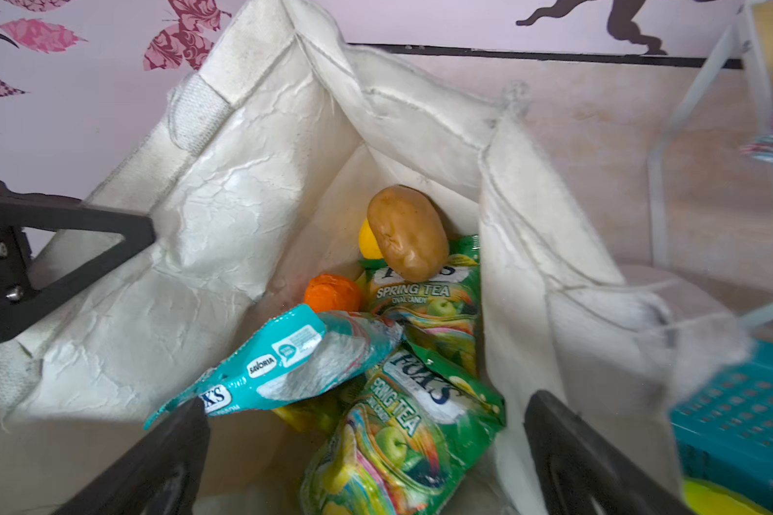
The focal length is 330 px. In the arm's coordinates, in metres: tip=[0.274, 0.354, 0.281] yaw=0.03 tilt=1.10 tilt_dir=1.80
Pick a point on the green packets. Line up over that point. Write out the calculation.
Green packets: at (398, 443)
Spot straight below the gripper: (434, 435)
Error right in the image ≈ -0.021 m
Error up in the image ≈ -0.003 m
Image right, in the arm's axes = (cos(yaw), sin(yaw)) = (cos(0.03), sin(0.03)) = (1.000, 0.030)
Image up, in the arm's axes = (-sin(yaw), cos(yaw)) = (-0.030, 1.000)
Move = error right · image right + error up · image up = -0.021 · (1.000, 0.030) + (-0.003) · (-0.030, 1.000) = (-0.021, -0.004) m
Target = tip + move = (0.274, 0.354) + (-0.021, -0.004) = (0.253, 0.350) m
Length of the move = √((-0.021)² + (-0.004)²) = 0.021 m
Lined up before moving (within 0.02 m)? 0.021 ≥ 0.02, so no
